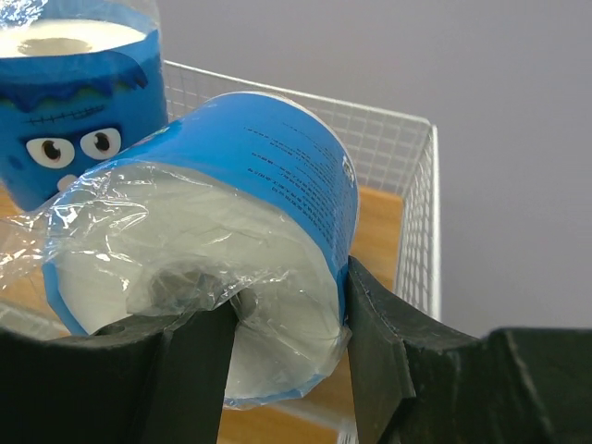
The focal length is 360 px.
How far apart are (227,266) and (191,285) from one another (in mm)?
12

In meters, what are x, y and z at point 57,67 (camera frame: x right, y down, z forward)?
(-0.115, -0.071, 0.169)

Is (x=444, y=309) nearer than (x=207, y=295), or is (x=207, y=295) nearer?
(x=207, y=295)

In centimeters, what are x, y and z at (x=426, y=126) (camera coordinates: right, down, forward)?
(9.2, -7.0, 26.9)

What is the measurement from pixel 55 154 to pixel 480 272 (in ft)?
1.505

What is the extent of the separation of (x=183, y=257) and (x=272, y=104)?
0.259 ft

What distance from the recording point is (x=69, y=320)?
0.408 ft

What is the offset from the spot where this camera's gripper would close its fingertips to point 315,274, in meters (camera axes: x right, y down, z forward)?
(0.009, -0.002, -0.037)

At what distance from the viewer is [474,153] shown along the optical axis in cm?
35.8

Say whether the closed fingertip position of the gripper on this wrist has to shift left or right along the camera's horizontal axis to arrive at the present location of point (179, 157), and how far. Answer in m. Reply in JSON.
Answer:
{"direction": "left", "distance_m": 0.031}

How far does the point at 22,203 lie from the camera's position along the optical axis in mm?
216

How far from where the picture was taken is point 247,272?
0.359ft

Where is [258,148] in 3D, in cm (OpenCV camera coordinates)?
(-1.5, -2.4, 12.2)

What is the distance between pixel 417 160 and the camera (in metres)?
0.291

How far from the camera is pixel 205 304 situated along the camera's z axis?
9.8cm

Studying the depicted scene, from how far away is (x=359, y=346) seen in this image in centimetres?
9.8

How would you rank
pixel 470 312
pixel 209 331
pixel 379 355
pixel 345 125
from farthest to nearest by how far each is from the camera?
pixel 470 312 → pixel 345 125 → pixel 209 331 → pixel 379 355

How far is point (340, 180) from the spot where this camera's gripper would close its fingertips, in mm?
41

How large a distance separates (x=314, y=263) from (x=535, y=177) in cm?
33.7

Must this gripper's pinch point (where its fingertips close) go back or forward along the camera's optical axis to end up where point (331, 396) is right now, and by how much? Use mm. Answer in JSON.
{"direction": "forward", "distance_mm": 36}

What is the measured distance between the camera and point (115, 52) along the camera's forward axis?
184 millimetres

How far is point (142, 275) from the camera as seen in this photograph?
0.109 m

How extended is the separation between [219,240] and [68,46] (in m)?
0.141

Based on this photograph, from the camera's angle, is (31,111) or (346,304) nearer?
(346,304)

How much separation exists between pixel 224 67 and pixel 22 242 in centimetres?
30.8

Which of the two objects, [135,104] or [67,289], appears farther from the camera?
[135,104]

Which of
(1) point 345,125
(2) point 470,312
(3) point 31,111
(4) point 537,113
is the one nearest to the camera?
(3) point 31,111
